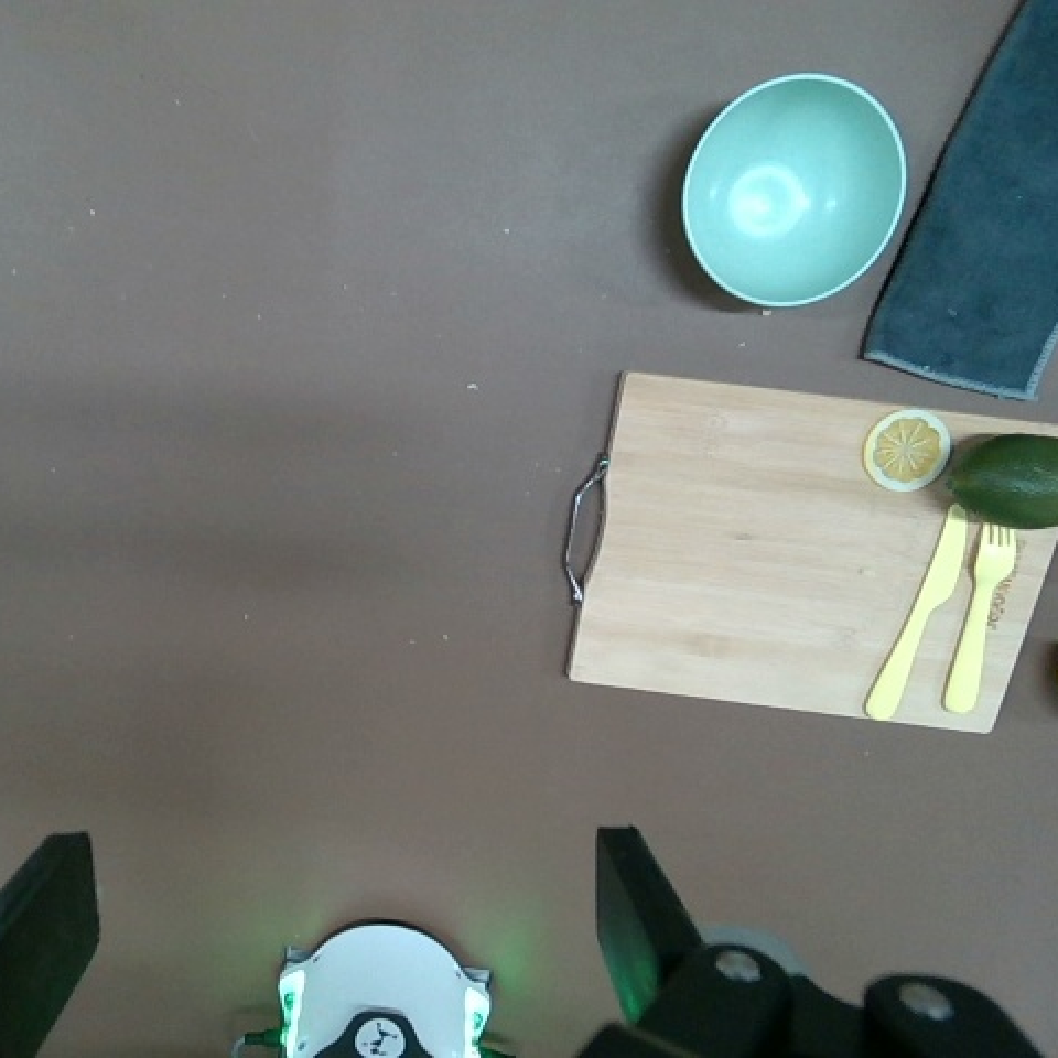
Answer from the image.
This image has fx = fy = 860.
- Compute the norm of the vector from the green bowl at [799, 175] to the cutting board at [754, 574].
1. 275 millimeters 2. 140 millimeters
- 1. 275 millimeters
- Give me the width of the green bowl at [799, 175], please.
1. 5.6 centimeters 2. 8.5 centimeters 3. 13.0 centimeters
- 3. 13.0 centimeters
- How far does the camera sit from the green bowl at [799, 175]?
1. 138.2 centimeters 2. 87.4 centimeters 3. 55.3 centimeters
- 3. 55.3 centimeters
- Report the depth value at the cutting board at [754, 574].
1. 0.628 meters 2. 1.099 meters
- 1. 0.628 meters
